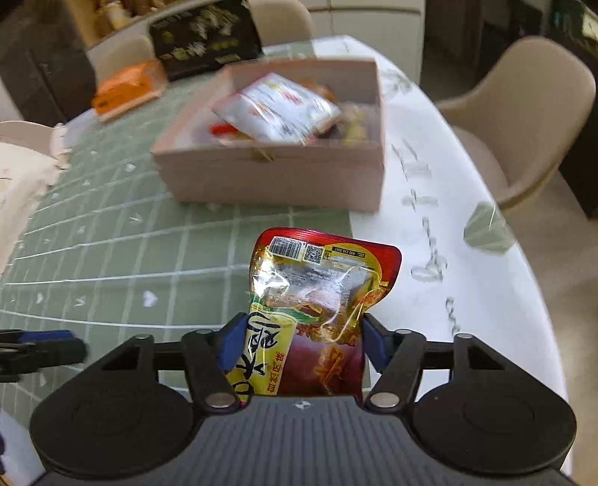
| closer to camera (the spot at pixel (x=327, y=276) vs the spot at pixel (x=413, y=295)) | spot at pixel (x=327, y=276) |
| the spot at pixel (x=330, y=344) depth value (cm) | 12.1 |
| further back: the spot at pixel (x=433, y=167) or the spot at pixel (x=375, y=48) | spot at pixel (x=375, y=48) |
